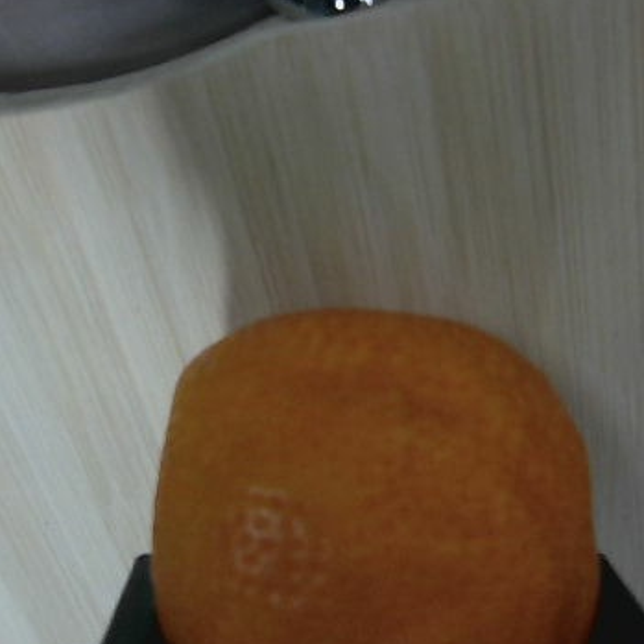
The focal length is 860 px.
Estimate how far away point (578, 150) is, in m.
0.148
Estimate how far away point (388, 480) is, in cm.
11.4
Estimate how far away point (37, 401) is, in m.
0.199
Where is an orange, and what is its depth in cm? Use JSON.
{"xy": [377, 550], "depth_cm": 11.2}
